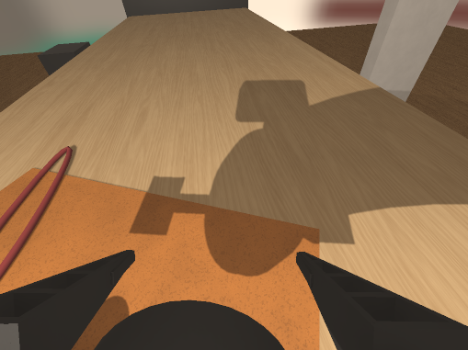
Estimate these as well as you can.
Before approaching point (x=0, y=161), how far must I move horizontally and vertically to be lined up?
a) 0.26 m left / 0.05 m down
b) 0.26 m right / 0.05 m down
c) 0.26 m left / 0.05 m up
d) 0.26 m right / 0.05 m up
c) 0.26 m left / 0.05 m up
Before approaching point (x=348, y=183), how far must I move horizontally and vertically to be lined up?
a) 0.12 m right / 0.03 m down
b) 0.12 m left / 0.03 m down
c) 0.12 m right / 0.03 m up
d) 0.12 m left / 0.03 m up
c) 0.12 m right / 0.03 m up
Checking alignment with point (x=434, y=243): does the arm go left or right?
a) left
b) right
b) right
